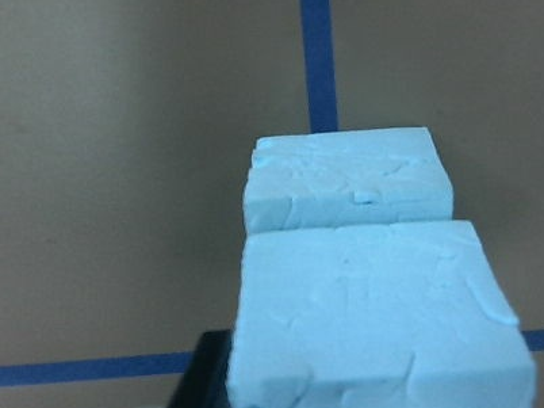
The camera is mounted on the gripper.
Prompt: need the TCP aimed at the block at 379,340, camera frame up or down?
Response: up

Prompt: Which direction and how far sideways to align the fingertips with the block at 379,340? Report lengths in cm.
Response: 0.4 centimeters left

